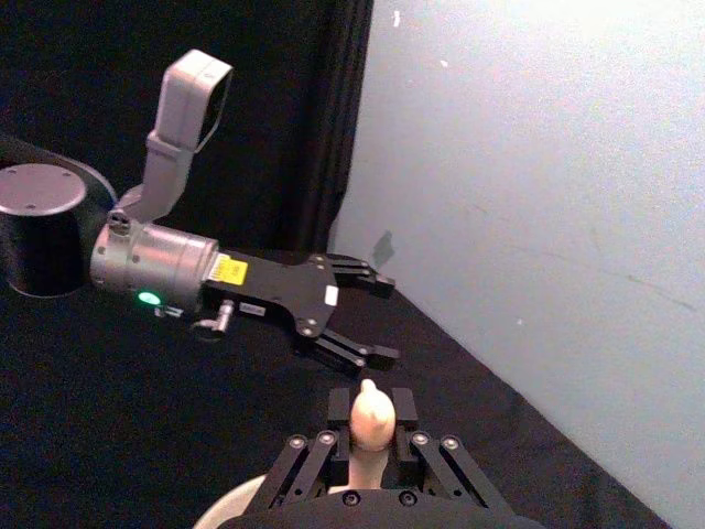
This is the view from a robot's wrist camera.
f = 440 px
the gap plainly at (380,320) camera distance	0.626 m.
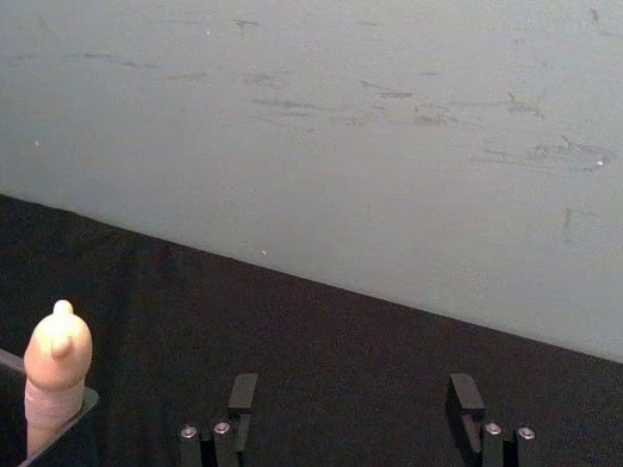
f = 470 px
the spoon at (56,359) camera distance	0.129 m.
